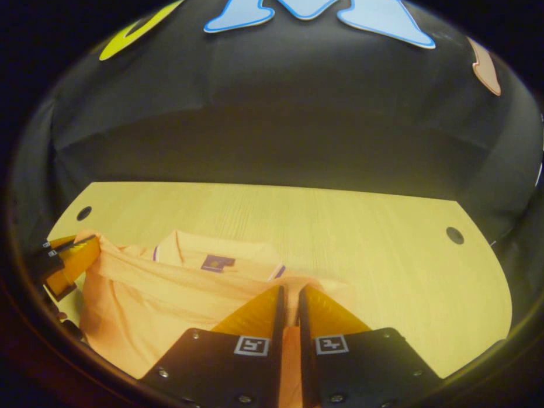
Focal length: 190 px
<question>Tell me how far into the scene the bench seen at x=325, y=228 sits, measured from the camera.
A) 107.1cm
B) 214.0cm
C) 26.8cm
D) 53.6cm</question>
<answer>C</answer>
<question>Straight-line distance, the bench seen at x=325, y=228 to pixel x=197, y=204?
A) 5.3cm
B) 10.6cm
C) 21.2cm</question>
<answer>C</answer>
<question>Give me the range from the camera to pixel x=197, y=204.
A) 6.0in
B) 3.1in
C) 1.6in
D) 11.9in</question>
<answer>D</answer>
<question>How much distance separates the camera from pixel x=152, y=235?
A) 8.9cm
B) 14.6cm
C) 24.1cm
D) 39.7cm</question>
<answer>C</answer>
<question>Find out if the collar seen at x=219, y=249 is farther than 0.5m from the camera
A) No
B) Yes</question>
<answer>A</answer>
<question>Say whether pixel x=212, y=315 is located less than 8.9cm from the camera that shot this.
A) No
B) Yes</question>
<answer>A</answer>
